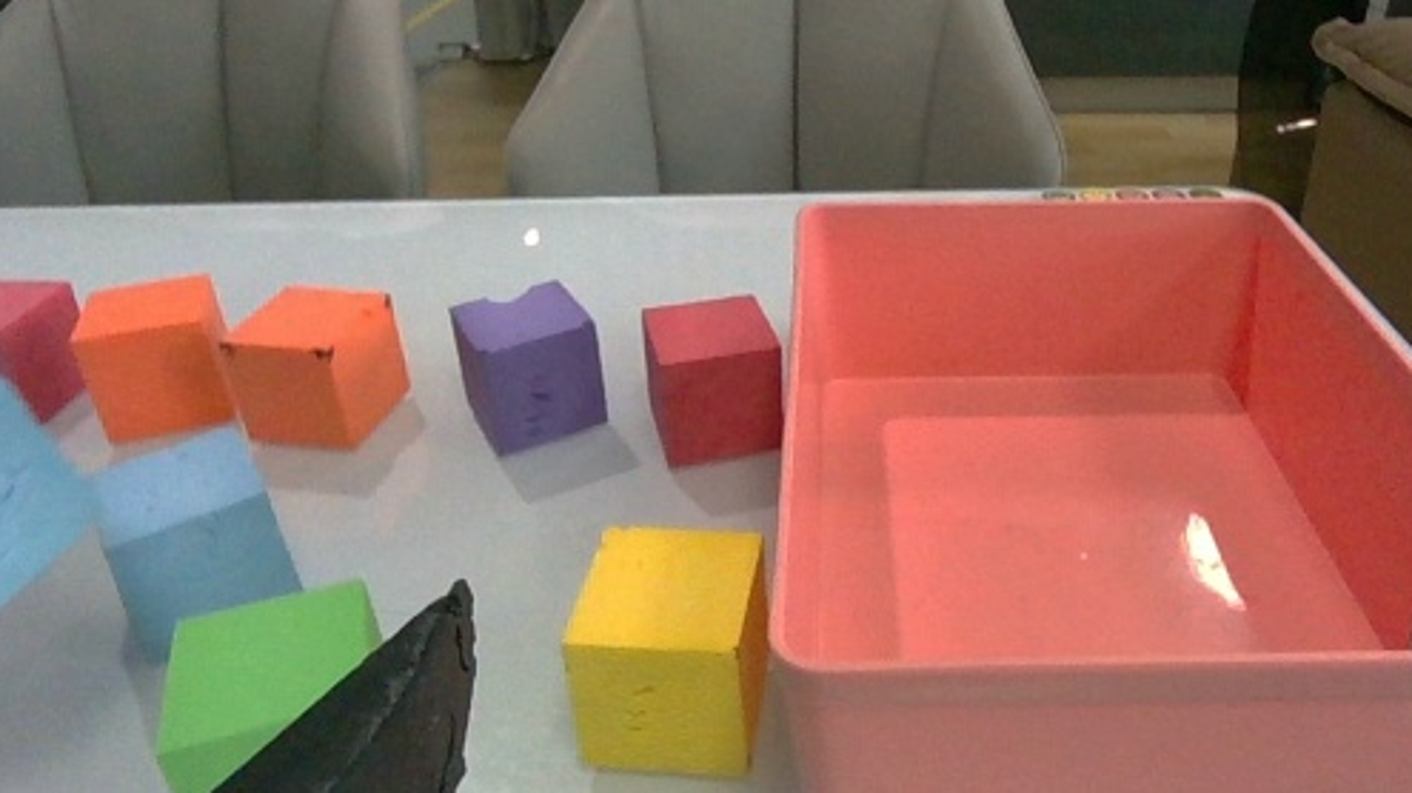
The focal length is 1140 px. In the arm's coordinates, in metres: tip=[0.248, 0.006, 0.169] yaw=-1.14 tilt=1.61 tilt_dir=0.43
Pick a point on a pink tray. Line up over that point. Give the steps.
Pink tray: at (1088, 754)
Where the gripper would land: below the image
Gap right in the image ≈ 0.066 m
Gap up in the image ≈ 0.157 m
Image right, in the arm's axes = (cos(yaw), sin(yaw)) = (cos(-1.14), sin(-1.14)) = (0.418, -0.909)
Image up, in the arm's axes = (-sin(yaw), cos(yaw)) = (0.909, 0.418)
Move = gap right × image right + gap up × image up = 0.066 × (0.418, -0.909) + 0.157 × (0.909, 0.418) = (0.170, 0.006) m
New position = tip + move = (0.248, 0.006) + (0.170, 0.006) = (0.418, 0.012) m
Length of the move = √(0.170² + 0.006²) = 0.170 m
Lined up before moving (within 0.02 m)? 0.170 ≥ 0.02, so no
